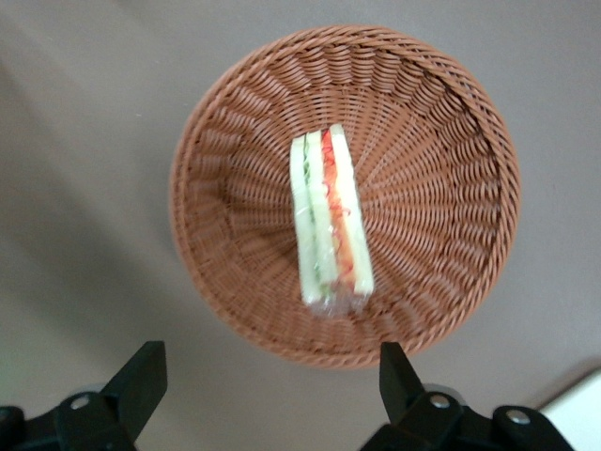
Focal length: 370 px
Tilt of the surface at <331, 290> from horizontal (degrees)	18
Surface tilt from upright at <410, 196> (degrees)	87
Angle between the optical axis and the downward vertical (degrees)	14
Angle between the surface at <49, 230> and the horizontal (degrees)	0
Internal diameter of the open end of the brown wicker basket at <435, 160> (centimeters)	27.4
